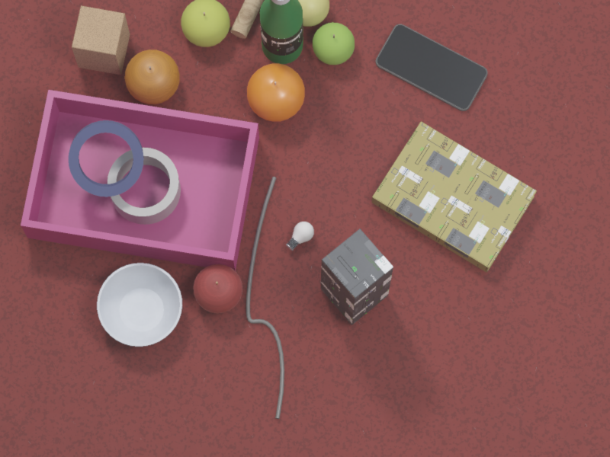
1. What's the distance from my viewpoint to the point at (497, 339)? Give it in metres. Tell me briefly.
About 2.98 meters.
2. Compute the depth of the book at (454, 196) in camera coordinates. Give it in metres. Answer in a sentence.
The depth is 3.00 meters.
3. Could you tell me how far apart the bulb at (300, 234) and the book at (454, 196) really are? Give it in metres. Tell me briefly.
Around 0.22 meters, point to point.
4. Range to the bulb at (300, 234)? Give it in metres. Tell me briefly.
Around 2.99 meters.
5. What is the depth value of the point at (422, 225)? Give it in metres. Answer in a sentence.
The depth is 2.99 meters.
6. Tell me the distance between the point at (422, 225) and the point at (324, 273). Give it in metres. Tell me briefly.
Approximately 0.19 meters.
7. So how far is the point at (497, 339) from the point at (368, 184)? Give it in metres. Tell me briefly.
Close to 0.29 meters.
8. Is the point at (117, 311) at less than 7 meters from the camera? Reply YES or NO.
YES
